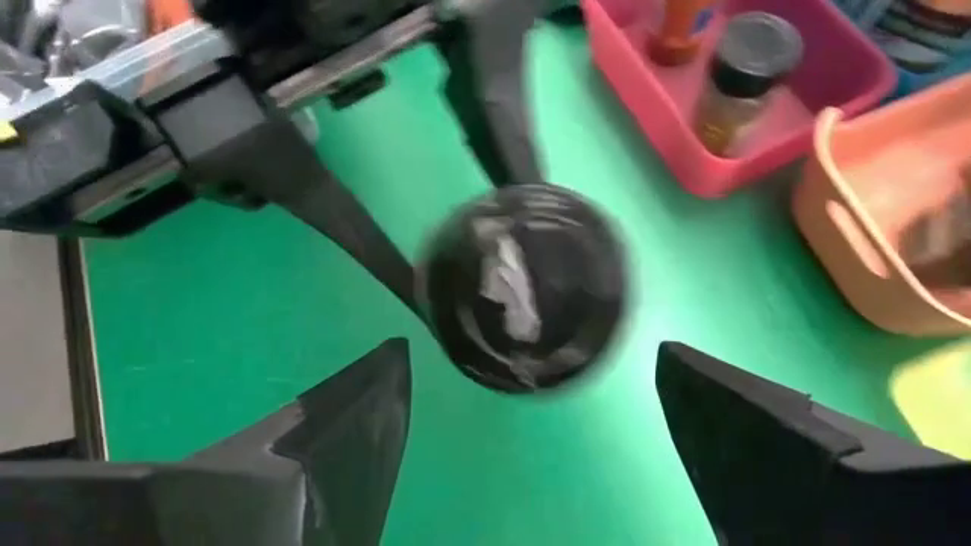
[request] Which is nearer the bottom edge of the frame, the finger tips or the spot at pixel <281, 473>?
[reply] the spot at pixel <281, 473>
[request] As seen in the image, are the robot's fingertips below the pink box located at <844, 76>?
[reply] yes
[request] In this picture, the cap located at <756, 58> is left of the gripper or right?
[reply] right
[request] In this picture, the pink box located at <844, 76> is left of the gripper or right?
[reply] right
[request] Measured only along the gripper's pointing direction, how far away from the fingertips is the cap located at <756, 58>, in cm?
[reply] 19.6
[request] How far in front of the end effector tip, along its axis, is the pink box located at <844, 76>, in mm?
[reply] 258
